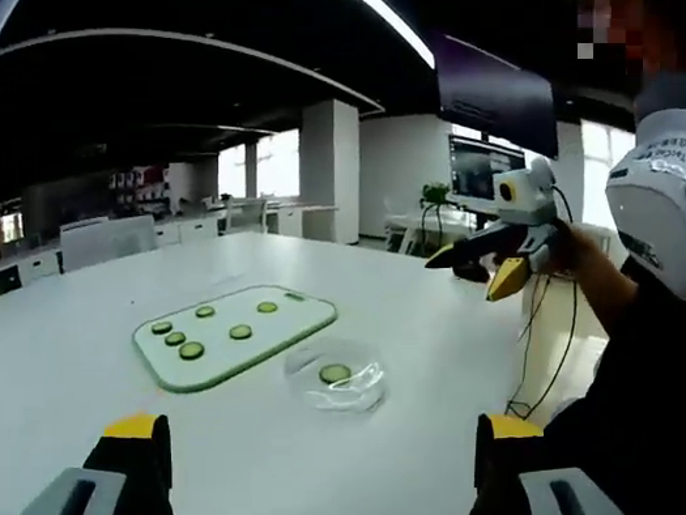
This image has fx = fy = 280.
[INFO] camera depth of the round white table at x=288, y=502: 5 inches
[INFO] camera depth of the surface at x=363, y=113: 192 inches
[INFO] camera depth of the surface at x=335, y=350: 13 inches
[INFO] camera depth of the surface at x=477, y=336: 14 inches
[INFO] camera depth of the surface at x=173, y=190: 205 inches
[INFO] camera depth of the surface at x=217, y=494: 5 inches
